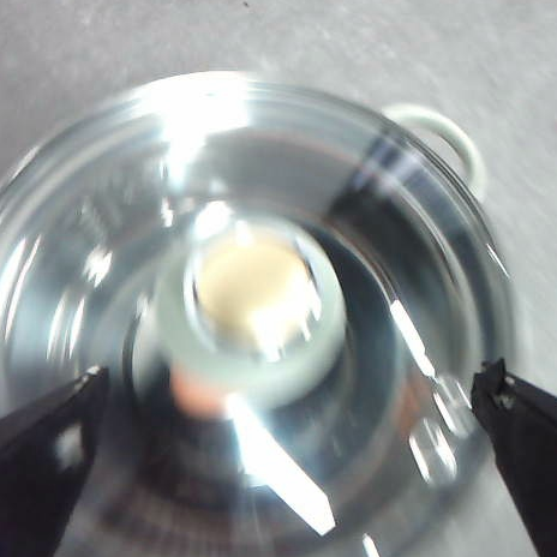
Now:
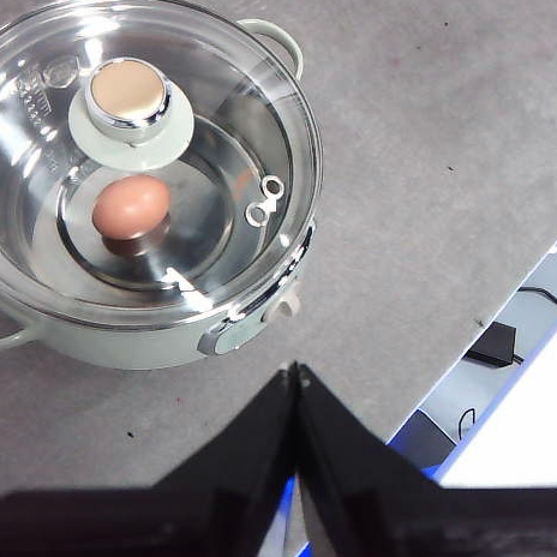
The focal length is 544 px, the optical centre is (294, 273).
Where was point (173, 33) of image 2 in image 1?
[302, 136]
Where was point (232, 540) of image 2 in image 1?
on the gripper
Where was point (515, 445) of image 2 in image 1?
out of view
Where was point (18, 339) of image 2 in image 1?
out of view
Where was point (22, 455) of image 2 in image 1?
out of view
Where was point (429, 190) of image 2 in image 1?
out of view
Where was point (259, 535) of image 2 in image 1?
on the gripper
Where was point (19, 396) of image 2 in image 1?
out of view
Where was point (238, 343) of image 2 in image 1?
out of view
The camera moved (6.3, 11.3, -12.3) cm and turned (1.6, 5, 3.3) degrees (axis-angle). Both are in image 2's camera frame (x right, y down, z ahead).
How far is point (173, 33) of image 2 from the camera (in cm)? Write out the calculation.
Same point in image 1: (302, 136)
Lens distortion: small
Without the rotation = (302, 136) rotated by (-1.6, -5, -3.3) degrees = (247, 153)
Parallax in y = 153 - 33 = 120 px
Pixels from centre = 153 - 273 = -120 px
Depth = (focal length × move down - pixels from centre × move ahead) / parallax = (544 × 11.3 - (-120) × (-12.3)) / 120 = (6147.2 - 1476) / 120 = 4671.2 / 120 = 38.9 cm
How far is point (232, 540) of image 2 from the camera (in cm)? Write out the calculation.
Same point in image 1: it moves with the camera, so can't triangulate
Estimated depth ≈ 6.5 cm
